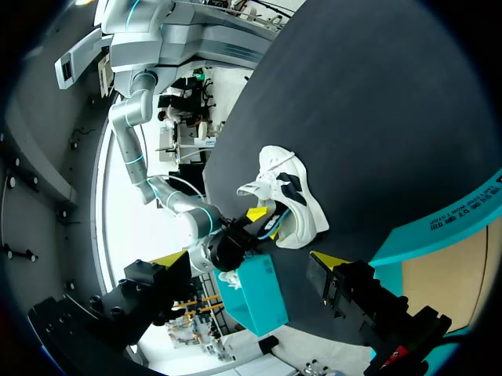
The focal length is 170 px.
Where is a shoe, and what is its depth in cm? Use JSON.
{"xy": [281, 179], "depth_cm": 36.9}
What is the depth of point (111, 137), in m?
2.888
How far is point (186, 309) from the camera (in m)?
2.010
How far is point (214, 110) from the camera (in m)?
3.241
